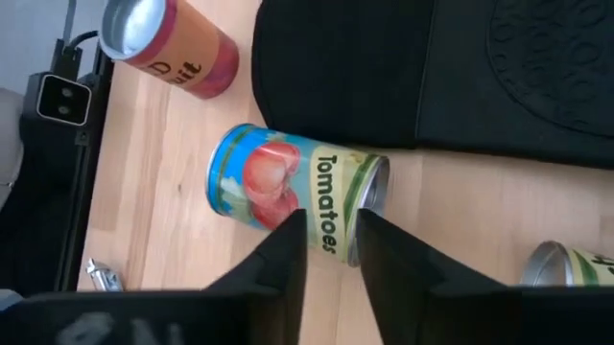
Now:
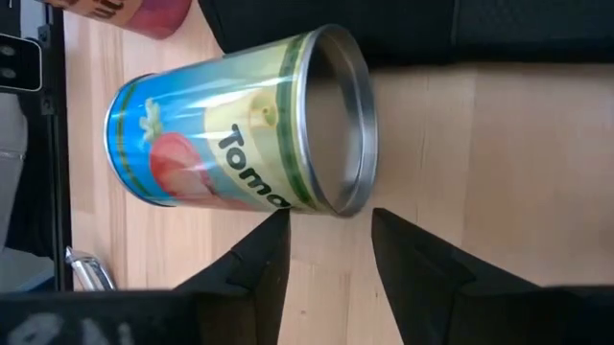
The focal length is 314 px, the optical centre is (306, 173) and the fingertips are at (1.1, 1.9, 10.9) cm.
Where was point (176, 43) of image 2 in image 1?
[216, 104]
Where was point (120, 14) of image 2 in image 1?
[189, 82]
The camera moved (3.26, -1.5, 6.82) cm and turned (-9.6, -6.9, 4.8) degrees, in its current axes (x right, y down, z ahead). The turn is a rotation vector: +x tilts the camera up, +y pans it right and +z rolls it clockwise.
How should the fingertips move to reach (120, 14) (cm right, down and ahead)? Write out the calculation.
Match in image 1: (189, 82)
Lens distortion: small
Corrected for the turn = (189, 82) rotated by (9.6, 6.9, -4.8) degrees = (215, 36)
Parallax in x = 215 - 120 = 95 px
Pixels from centre = 215 - 306 = -91 px
Depth = (focal length × move right - pixels from centre × move ahead) / parallax = (314 × 3.26 - (-91) × 6.82) / 95 = (1023.64 - (-620.62)) / 95 = 1644.26 / 95 = 17.3 cm
Right of the camera ≈ -10.4 cm
Down from the camera ≈ -8.9 cm
Offset = (right, down, depth) - fingertips = (-10.4, -8.9, 17.3) - (1.1, 1.9, 10.9) = (-11.5, -10.8, 6.4) cm
Would closing now pinch that exact spot? no
